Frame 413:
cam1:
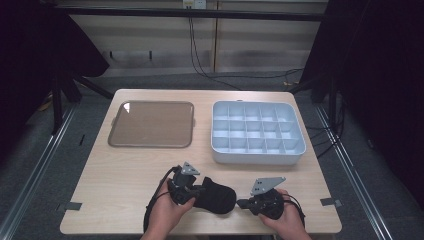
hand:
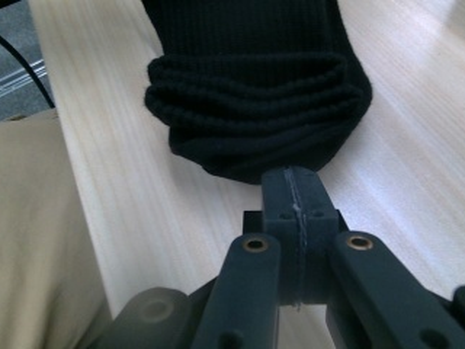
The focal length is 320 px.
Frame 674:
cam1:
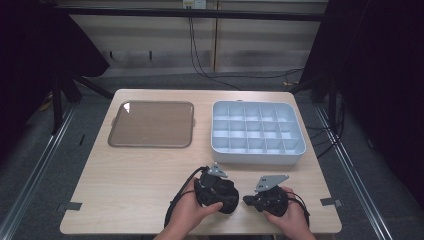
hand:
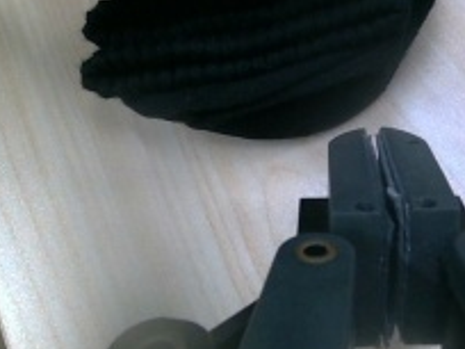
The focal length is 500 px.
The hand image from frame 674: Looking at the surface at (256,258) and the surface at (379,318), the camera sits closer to the surface at (379,318).
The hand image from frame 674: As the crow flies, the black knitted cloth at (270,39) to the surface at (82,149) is 0.060 metres.
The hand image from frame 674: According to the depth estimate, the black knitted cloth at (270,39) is 0.115 metres from the camera.
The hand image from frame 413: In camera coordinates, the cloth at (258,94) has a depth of 0.127 metres.
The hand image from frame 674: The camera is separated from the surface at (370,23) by 0.111 metres.
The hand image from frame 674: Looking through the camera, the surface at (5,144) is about 0.149 metres away.
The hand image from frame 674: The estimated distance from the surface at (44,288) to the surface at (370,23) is 0.100 metres.
